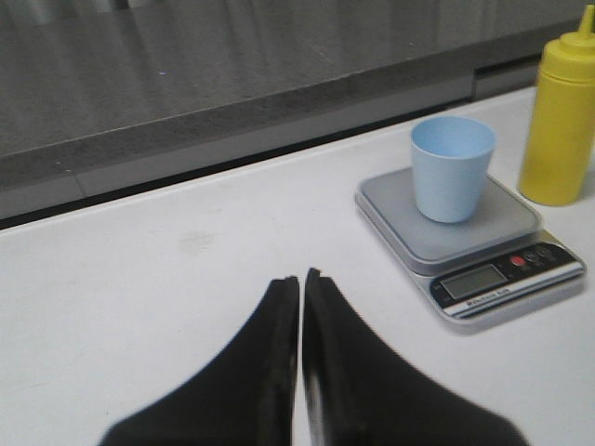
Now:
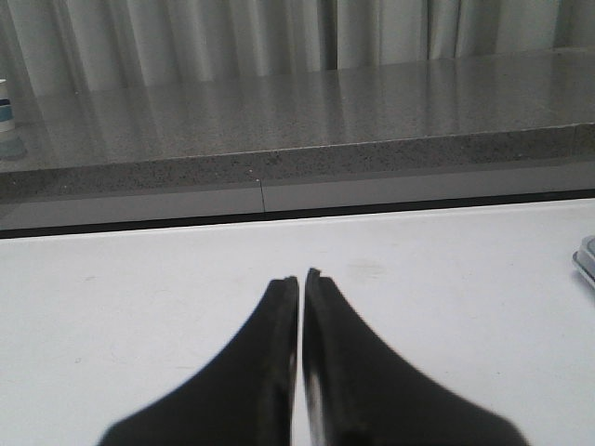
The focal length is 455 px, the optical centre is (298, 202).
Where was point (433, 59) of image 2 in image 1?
out of view
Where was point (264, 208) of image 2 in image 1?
[83, 194]
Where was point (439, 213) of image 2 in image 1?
[252, 168]
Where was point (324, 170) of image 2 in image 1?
[137, 149]
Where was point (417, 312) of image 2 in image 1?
[243, 272]
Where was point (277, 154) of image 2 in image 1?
[83, 142]
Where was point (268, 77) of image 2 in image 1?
[51, 25]
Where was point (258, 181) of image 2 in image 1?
[70, 171]
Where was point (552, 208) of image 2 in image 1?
[340, 147]
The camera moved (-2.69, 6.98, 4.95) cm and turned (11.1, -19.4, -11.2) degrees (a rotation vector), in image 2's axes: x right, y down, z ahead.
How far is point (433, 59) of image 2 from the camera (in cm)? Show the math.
Match in image 1: out of view, so can't triangulate
Depth ≈ 109.8 cm
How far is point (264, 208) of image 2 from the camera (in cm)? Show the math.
Match in image 1: (83, 194)
Lens distortion: small
Corrected for the turn = (83, 194) rotated by (-11.1, 19.4, 11.2) degrees = (246, 256)
Shift in y = 256 - 208 = 48 px
Pixels from centre = 256 - 202 = 54 px
Depth = (focal length × move down - pixels from centre × move ahead) / shift = (455 × 6.98 - 54 × 4.95) / 48 = (3175.9 - 267.3) / 48 = 2908.6 / 48 = 60.6 cm
